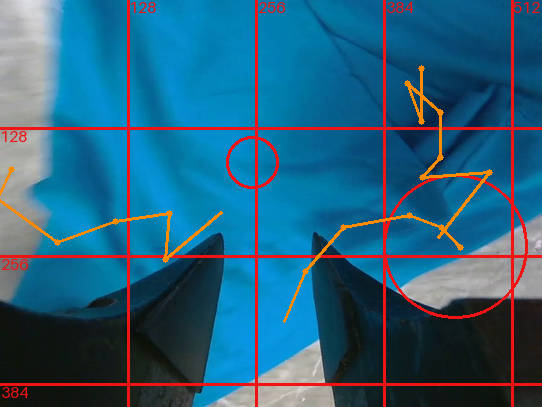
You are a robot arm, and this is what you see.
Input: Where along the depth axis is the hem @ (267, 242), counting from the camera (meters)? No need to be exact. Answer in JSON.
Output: {"answer_m": 0.22}
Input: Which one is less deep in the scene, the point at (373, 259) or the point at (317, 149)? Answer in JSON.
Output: {"answer": "point at (317, 149)"}
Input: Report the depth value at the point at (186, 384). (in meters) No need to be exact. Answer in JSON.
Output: {"answer_m": 0.09}
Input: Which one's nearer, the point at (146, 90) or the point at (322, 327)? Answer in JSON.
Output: {"answer": "point at (322, 327)"}
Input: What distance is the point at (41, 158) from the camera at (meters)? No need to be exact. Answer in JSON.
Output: {"answer_m": 0.21}
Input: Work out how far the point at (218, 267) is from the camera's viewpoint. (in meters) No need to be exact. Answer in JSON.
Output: {"answer_m": 0.14}
